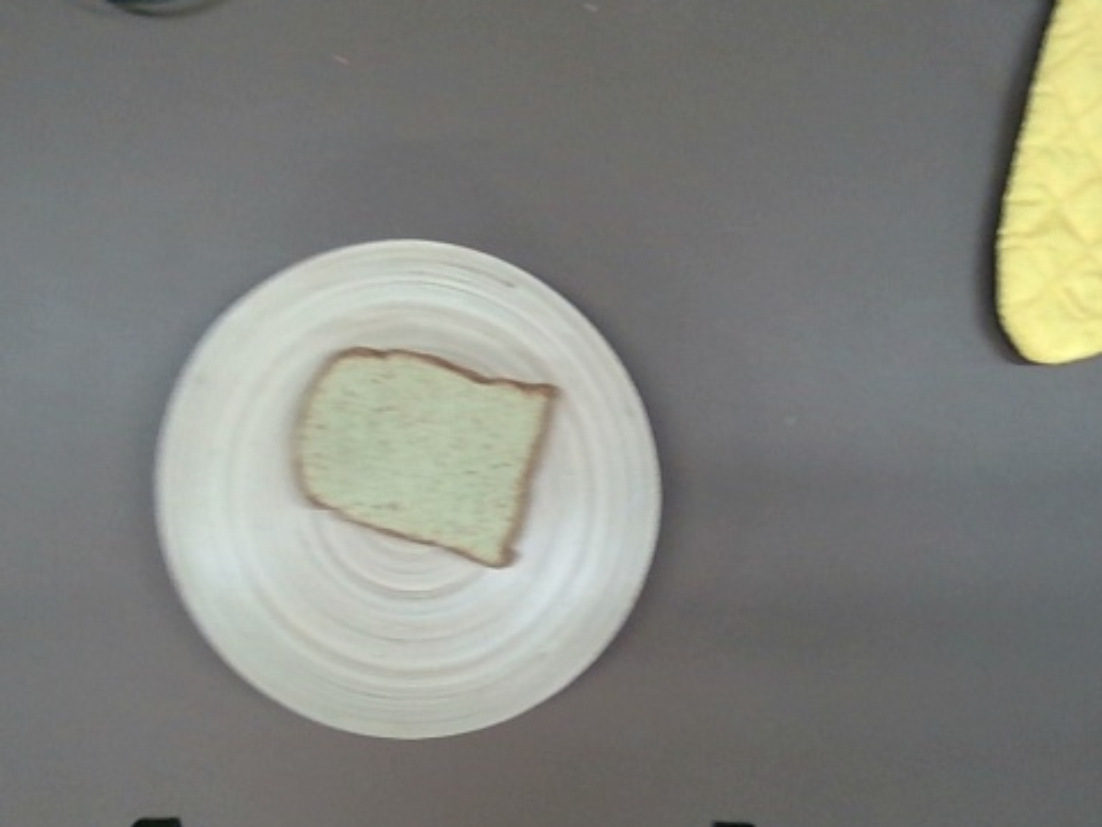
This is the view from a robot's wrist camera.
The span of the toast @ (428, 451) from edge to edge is 15.1 centimetres.
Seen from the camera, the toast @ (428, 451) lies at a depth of 53.7 centimetres.
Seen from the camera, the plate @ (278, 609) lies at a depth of 55.9 centimetres.
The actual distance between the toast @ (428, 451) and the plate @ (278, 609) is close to 13.8 centimetres.
